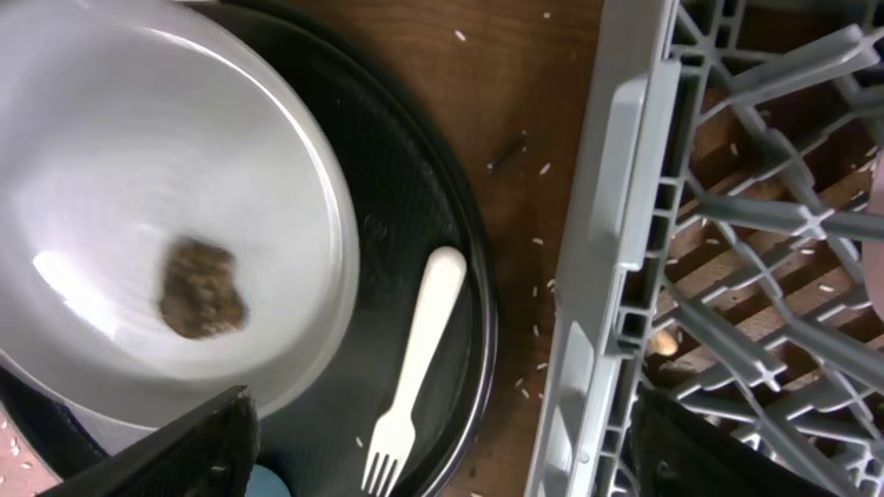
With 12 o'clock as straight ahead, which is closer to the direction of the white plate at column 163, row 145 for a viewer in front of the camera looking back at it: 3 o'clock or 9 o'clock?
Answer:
3 o'clock
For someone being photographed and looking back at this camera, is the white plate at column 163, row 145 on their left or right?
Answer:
right
